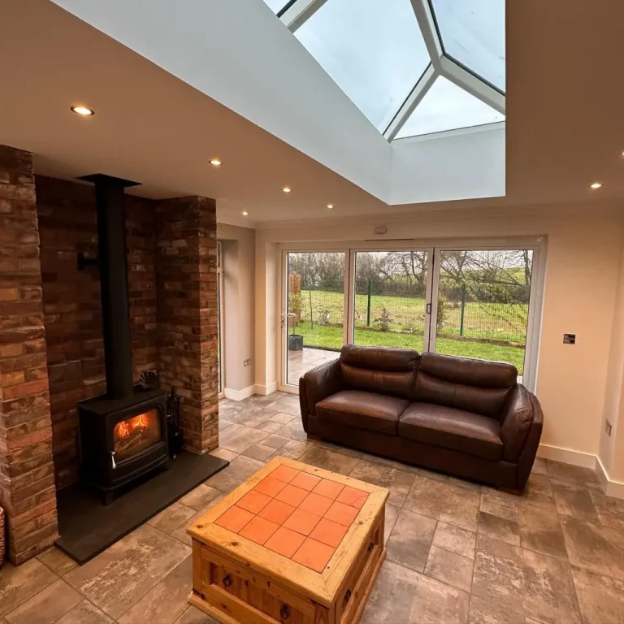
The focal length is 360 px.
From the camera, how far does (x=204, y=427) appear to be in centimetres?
337

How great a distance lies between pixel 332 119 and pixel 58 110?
1.40 metres

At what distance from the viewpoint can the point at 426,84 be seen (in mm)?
2643

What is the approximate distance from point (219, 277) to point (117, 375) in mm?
2222

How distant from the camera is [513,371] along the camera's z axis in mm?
3369

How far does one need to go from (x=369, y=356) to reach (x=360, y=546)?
93.7 inches

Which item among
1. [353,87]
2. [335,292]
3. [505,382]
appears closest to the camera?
[353,87]

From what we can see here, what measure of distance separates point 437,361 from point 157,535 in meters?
2.81

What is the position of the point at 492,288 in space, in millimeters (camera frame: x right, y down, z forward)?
(1887, -250, 3789)

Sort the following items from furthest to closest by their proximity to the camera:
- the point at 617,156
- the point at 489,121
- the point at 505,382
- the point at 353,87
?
the point at 505,382 > the point at 489,121 > the point at 353,87 > the point at 617,156

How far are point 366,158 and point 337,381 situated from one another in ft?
7.66

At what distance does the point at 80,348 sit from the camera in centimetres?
286

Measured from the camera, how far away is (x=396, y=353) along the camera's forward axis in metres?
3.89

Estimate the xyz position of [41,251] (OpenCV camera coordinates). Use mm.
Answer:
(-1941, -435, 2609)

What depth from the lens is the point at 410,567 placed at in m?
2.17

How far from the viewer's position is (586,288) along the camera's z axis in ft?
10.5

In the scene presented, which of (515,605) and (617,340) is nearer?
(515,605)

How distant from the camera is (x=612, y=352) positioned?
10.2 feet

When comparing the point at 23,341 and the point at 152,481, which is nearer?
the point at 23,341

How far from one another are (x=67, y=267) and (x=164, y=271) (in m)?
0.79

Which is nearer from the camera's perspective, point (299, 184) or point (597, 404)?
point (299, 184)

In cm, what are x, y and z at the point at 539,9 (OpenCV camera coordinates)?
(55, -74, 88)

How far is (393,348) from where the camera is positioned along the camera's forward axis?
395 cm
